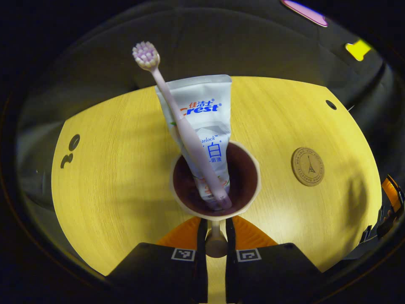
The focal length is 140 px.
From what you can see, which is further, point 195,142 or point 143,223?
point 143,223

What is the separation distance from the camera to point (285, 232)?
15.9 cm

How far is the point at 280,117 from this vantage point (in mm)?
270

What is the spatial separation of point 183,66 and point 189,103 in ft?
0.853

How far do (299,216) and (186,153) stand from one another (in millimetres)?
235

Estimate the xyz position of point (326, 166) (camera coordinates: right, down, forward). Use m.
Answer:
(0.279, 0.035, 0.209)

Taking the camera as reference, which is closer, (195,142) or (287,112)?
(195,142)

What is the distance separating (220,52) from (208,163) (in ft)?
0.948

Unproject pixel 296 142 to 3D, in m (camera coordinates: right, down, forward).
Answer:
(0.198, -0.024, 0.238)

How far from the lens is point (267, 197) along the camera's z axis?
0.194 m

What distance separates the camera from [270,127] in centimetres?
25.7

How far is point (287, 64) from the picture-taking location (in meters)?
0.251

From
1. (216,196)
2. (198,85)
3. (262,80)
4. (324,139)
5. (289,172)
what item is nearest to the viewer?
(198,85)

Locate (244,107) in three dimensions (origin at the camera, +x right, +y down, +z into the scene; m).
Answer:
(0.092, -0.115, 0.282)

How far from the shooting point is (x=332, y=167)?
20.6 centimetres

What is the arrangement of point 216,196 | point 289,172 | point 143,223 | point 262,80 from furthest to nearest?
point 262,80 → point 289,172 → point 143,223 → point 216,196

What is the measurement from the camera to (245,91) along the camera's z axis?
0.310 m

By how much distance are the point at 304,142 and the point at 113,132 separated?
430 mm

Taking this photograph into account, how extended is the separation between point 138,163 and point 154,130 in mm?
79

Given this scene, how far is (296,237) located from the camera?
0.489ft

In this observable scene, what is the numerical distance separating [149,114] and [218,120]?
23.4 cm

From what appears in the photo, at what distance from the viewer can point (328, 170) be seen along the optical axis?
0.204 m

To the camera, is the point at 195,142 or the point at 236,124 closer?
the point at 195,142
